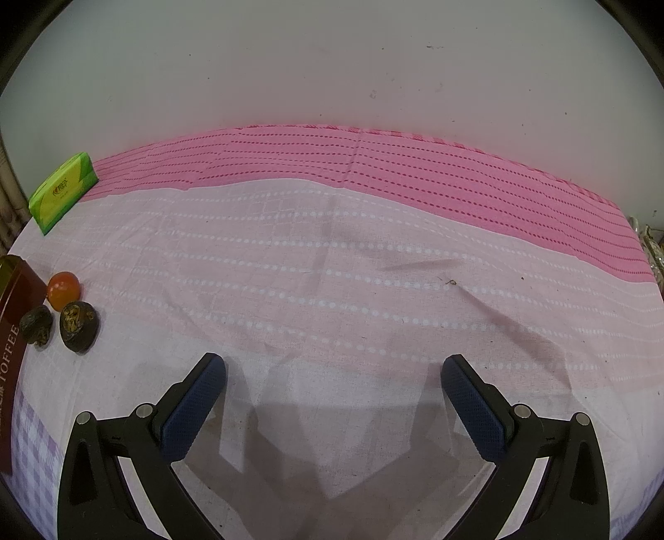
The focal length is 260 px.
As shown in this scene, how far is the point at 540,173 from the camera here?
0.234 metres

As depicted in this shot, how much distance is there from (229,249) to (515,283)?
18.7cm

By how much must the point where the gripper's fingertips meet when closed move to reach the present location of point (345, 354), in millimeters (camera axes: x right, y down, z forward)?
(4, -3, -14)

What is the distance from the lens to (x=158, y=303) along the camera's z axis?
13.1 centimetres

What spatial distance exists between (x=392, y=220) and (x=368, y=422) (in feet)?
0.404

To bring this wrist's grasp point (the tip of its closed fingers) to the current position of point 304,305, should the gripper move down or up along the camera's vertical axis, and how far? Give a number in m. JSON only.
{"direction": "up", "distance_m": 0.024}

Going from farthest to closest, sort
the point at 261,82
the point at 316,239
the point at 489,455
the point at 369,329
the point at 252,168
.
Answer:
1. the point at 261,82
2. the point at 252,168
3. the point at 316,239
4. the point at 369,329
5. the point at 489,455

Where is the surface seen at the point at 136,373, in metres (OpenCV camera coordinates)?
(-0.109, 0.052, 0.104)

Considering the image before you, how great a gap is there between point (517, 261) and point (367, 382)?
137 millimetres

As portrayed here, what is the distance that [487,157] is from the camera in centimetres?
24.0

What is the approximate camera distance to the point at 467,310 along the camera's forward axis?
0.126 meters

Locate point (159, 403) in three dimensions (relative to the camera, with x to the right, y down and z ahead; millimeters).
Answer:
(-61, 43, 67)

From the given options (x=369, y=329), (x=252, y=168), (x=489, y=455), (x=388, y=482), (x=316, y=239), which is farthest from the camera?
(x=252, y=168)

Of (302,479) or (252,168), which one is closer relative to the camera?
(302,479)

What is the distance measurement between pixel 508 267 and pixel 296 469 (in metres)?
0.171

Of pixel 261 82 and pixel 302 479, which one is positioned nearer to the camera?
pixel 302 479

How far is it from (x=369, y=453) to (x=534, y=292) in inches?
5.54

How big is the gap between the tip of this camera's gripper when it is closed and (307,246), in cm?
6.4

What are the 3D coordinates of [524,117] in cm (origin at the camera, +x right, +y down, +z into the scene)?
(24.0, -20.4, 20.4)

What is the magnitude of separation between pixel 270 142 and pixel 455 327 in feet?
0.831

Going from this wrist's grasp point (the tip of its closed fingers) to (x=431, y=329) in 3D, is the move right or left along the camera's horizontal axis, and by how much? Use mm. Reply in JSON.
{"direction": "right", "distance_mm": 48}

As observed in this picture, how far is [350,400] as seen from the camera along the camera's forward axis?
4.03 inches

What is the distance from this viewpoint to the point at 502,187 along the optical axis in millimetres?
207

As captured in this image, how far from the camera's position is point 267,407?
10.0 centimetres

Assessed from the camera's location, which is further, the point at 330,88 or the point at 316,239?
the point at 330,88

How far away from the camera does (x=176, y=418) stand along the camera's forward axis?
0.065 m

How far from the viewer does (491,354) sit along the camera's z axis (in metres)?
0.111
